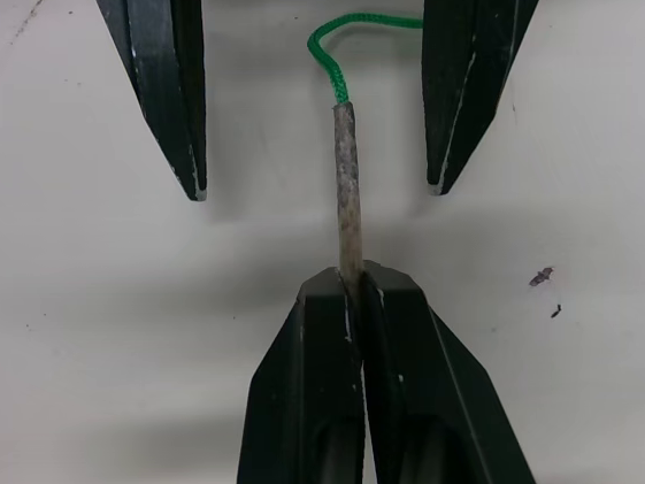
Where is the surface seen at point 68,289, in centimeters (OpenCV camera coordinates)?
(-6.4, 1.2, 11.0)

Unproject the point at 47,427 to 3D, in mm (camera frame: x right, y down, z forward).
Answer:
(-66, 45, 105)

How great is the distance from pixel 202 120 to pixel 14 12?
7.6cm

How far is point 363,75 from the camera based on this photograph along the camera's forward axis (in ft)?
0.396

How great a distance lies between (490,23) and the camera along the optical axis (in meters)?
0.078

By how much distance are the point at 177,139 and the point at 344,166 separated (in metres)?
0.039

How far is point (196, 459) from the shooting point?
0.106m

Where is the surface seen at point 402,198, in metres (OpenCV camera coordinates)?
(0.021, -0.011, 0.117)

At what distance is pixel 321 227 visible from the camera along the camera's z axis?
115 millimetres

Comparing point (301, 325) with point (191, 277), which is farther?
point (191, 277)

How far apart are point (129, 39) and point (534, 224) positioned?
10.4cm

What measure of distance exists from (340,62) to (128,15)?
61mm

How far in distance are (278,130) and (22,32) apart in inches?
3.00

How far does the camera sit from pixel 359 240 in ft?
0.339

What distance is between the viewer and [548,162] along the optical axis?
0.403 ft

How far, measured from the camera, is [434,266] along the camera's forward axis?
0.115m

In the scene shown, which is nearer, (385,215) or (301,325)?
(301,325)

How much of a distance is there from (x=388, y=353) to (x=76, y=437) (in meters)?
0.084

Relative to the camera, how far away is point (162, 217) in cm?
11.4

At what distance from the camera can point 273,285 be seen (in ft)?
0.367

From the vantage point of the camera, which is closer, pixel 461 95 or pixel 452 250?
pixel 461 95
